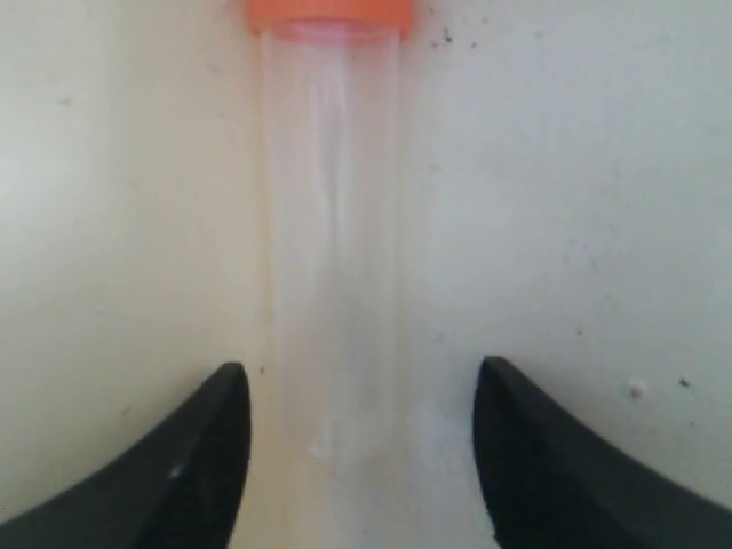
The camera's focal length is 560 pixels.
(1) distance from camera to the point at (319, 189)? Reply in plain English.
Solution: Depth: 12.3 cm.
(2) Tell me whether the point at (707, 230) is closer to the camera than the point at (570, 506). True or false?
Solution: False
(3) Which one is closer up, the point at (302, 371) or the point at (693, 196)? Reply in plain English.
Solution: Going with the point at (693, 196).
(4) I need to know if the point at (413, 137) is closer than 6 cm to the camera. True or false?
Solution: False
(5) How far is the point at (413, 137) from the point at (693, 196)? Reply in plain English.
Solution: My estimate is 5.3 cm.
